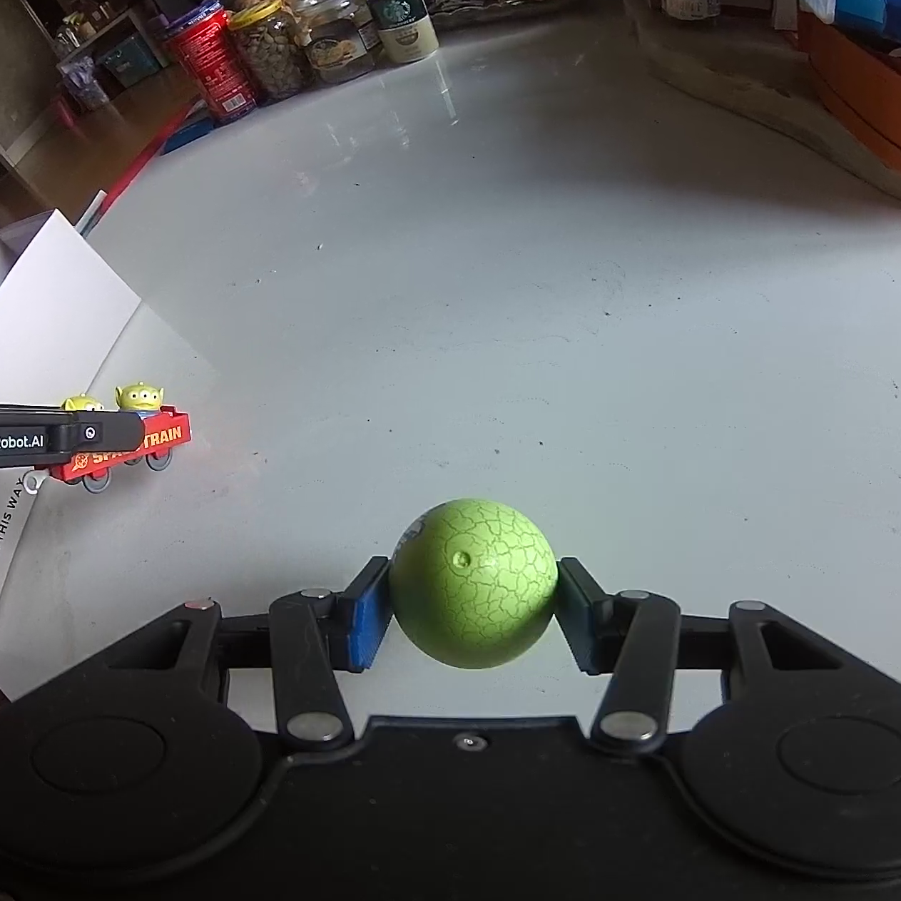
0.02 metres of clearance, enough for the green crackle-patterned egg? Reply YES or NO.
NO
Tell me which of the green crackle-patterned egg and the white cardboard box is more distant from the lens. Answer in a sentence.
As for the green crackle-patterned egg and the white cardboard box, the farther away is the white cardboard box.
